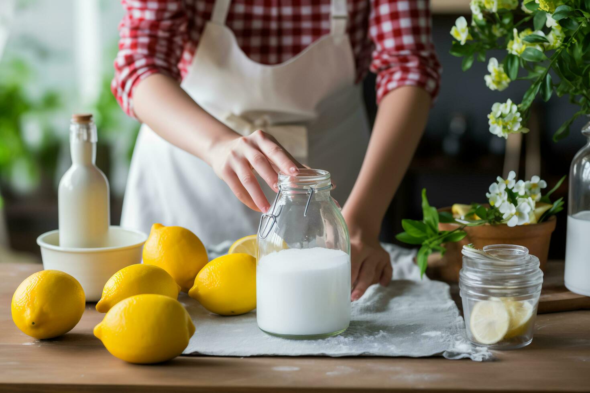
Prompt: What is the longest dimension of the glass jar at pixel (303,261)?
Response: 0.178m.

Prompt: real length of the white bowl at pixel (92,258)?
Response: 0.114m.

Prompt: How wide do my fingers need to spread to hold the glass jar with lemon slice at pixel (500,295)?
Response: 0.080m.

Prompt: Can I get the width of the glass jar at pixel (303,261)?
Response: 0.097m.

